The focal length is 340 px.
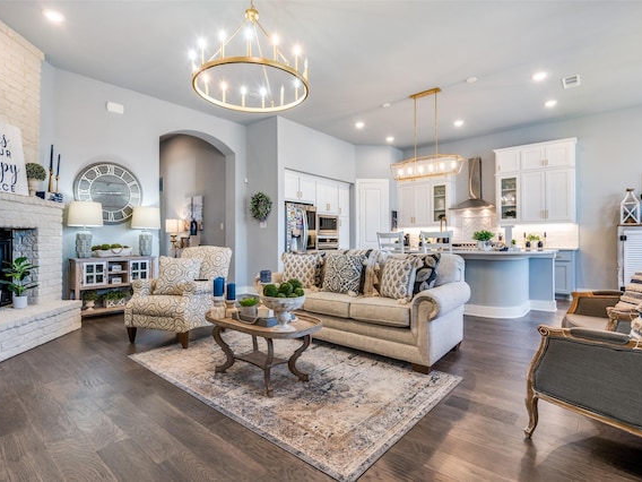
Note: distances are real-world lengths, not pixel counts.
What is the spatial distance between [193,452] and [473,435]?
4.97 feet

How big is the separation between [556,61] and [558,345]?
13.3ft

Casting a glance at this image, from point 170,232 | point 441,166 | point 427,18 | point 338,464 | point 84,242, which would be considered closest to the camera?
point 338,464

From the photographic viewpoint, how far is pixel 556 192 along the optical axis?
6.16 meters

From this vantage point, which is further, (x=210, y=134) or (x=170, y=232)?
(x=170, y=232)

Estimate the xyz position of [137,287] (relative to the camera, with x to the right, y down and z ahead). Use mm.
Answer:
(-1973, 501, 3566)

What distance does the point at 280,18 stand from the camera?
11.0 ft

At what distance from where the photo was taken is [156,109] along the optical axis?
532cm

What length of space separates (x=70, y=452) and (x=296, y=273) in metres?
2.60

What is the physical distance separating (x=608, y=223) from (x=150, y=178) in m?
7.77

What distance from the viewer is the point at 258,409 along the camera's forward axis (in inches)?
84.8

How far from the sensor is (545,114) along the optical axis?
609 centimetres

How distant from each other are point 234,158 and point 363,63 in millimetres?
3087

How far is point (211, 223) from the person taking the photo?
274 inches

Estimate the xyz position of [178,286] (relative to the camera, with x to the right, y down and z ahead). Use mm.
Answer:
(-1552, 494, 3614)

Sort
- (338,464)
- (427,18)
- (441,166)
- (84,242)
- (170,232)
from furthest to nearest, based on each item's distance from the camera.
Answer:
(170,232), (441,166), (84,242), (427,18), (338,464)

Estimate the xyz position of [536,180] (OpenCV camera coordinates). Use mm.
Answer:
(3985, -1125, 6349)

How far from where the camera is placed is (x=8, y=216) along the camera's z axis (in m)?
3.41

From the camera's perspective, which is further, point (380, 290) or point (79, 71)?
point (79, 71)

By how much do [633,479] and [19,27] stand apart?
6.10m

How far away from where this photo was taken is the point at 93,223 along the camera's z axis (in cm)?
430

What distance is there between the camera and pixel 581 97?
17.6ft

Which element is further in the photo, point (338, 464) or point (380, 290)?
point (380, 290)
